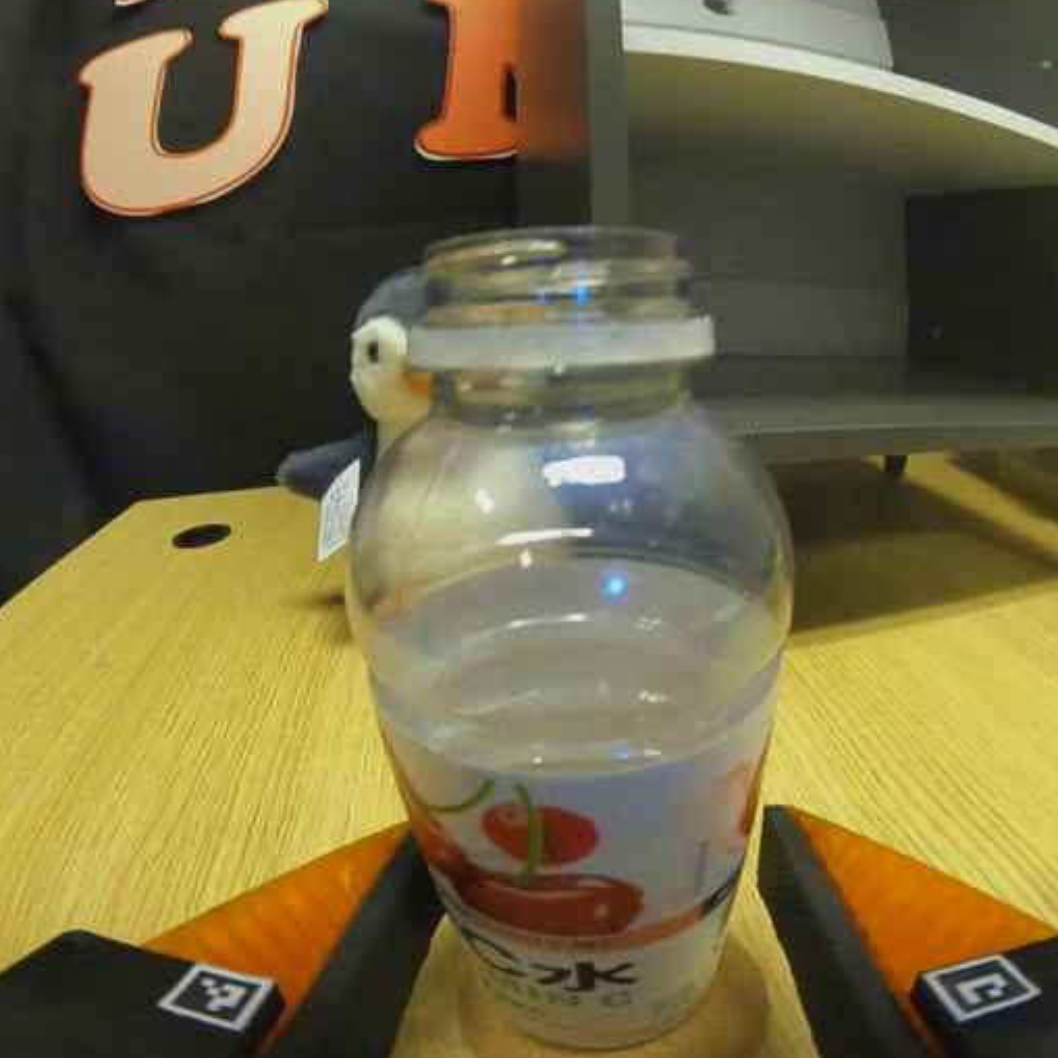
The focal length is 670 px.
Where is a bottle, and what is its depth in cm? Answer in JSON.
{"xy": [570, 524], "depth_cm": 8.3}
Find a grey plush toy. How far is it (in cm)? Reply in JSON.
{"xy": [387, 383], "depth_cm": 30.9}
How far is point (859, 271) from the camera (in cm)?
52.5
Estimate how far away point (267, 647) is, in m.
0.350
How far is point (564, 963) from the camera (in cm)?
10.4
